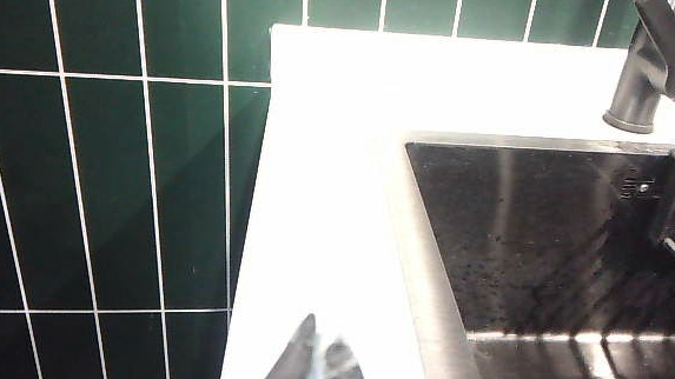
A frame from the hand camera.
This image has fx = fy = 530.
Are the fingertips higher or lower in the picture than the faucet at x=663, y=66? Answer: In the picture, the fingertips appear lower than the faucet at x=663, y=66.
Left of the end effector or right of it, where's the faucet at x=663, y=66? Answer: In this image, the faucet at x=663, y=66 sits on the gripper's right.
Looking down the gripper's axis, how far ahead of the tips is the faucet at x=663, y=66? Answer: Moving straight along its axis, the tool tip reaches the level of the faucet at x=663, y=66 after 0.348 meters.
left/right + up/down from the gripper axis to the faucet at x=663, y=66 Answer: The alignment correction needed for the faucet at x=663, y=66 in the gripper frame is 0.245 meters right and 0.097 meters down.
